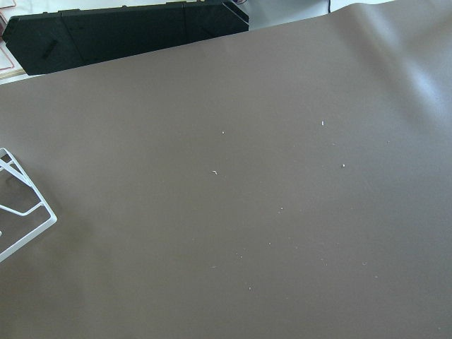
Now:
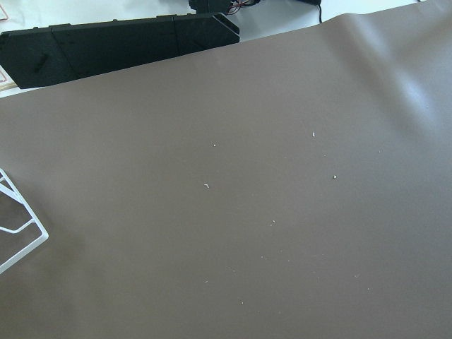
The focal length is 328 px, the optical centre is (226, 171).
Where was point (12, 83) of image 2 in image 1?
[19, 70]
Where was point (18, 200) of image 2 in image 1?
[26, 183]
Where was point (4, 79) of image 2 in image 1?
[12, 66]
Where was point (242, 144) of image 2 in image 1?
[251, 132]
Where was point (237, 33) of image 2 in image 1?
[246, 21]
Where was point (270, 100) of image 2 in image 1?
[279, 88]
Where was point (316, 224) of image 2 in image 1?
[324, 212]
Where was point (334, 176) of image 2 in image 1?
[342, 165]
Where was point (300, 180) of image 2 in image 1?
[308, 168]
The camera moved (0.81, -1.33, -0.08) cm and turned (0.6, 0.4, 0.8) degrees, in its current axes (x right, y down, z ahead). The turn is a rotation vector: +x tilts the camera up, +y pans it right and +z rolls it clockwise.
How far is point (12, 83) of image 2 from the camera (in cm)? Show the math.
Same point in image 1: (19, 70)
Lens distortion: small
Corrected for the turn = (19, 70) rotated by (-0.6, -0.4, -0.8) degrees = (15, 76)
Disparity in y = 76 - 83 = -7 px, too small to triangulate
Estimated depth ≈ 62.7 cm
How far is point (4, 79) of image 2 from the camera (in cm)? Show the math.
Same point in image 1: (12, 66)
Lens distortion: small
Corrected for the turn = (12, 66) rotated by (-0.6, -0.4, -0.8) degrees = (8, 72)
Disparity in y = 72 - 79 = -7 px, too small to triangulate
Estimated depth ≈ 63.1 cm
